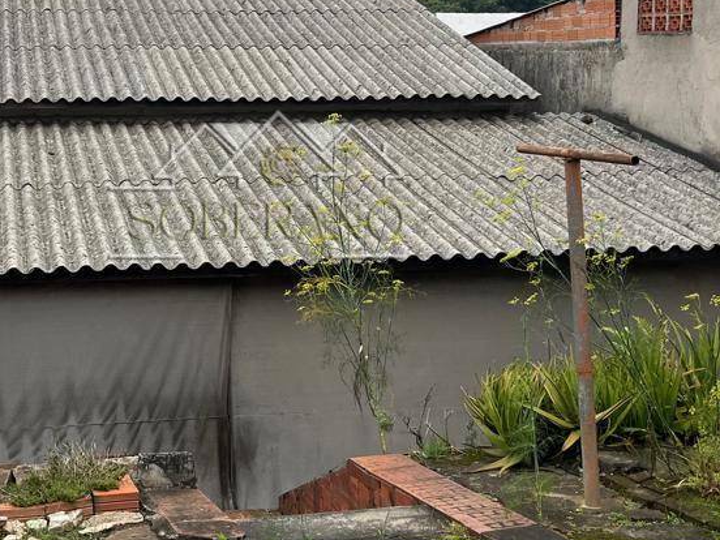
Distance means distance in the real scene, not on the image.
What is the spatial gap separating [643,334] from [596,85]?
6.63m

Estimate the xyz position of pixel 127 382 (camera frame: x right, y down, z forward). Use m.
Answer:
(-1.93, 0.93, 9.68)

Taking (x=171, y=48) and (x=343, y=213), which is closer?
(x=343, y=213)

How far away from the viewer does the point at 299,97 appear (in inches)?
508

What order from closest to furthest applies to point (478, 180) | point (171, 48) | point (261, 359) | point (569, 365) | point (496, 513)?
point (496, 513), point (569, 365), point (261, 359), point (478, 180), point (171, 48)

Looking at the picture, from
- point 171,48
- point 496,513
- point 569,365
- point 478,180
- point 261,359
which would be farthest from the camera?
point 171,48

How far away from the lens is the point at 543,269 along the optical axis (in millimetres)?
10345

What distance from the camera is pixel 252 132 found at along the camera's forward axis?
1239cm

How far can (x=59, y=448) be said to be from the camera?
9388mm

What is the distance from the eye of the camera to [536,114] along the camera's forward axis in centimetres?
1458

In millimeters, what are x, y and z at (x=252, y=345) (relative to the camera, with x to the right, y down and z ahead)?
(-913, 623, 9910)

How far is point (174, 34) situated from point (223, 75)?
1.56 meters

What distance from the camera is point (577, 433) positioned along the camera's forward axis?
25.9 ft

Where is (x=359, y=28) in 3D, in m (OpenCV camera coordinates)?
(0.00, -3.21, 15.41)

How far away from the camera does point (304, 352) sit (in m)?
10.0

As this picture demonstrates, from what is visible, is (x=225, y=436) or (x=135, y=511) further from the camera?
(x=225, y=436)

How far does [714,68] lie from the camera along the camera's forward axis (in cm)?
1223

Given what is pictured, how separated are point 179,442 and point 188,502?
2.59 m

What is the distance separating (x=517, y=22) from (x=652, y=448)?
34.0 feet

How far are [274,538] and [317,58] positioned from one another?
895 centimetres

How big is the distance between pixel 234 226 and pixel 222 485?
2.17 meters

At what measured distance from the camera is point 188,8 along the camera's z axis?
15568 millimetres

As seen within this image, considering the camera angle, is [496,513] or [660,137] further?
[660,137]
